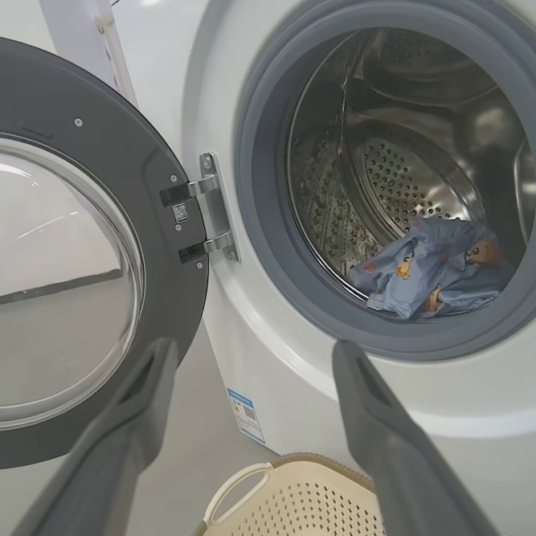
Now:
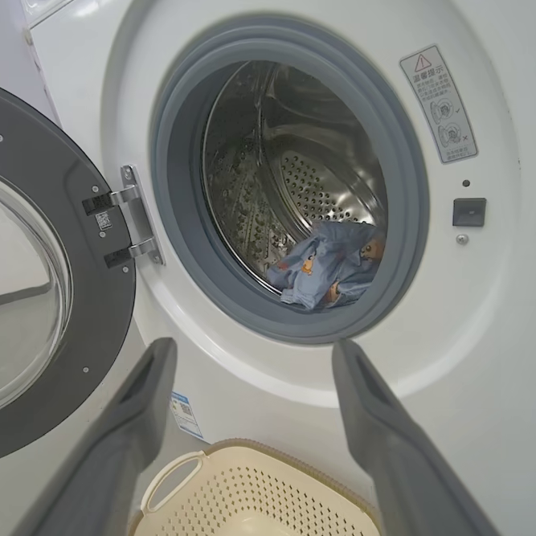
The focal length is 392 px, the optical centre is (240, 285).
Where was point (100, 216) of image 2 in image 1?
[177, 208]
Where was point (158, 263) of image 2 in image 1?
[233, 259]
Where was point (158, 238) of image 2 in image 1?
[235, 232]
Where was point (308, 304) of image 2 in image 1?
[402, 313]
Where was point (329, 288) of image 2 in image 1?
[428, 295]
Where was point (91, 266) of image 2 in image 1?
[165, 261]
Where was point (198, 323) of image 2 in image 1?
[272, 325]
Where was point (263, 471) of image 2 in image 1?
[339, 491]
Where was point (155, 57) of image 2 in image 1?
[249, 30]
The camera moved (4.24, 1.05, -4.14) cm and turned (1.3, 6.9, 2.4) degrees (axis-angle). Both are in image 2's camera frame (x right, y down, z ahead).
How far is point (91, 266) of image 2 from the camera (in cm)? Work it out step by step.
Same point in image 1: (165, 261)
Lens distortion: small
With the camera's turn undone = (165, 261) rotated by (-1.3, -6.9, -2.4) degrees = (114, 274)
Shift in x = 114 - 91 = 23 px
Pixels from centre = 114 - 240 = -126 px
Depth = (focal length * move right - pixels from centre * move ahead) / shift = (392 * 4.24 - (-126) * (-4.14)) / 23 = (1662.08 - 521.64) / 23 = 1140.44 / 23 = 49.6 cm
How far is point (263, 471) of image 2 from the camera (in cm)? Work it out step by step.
Same point in image 1: (339, 491)
Lens distortion: small
With the camera's turn undone = (339, 491) rotated by (-1.3, -6.9, -2.4) degrees = (299, 494)
Shift in x = 299 - 263 = 36 px
Pixels from centre = 299 - 240 = 59 px
Depth = (focal length * move right - pixels from centre * move ahead) / shift = (392 * 4.24 - 59 * (-4.14)) / 36 = (1662.08 - (-244.26)) / 36 = 1906.34 / 36 = 53.0 cm
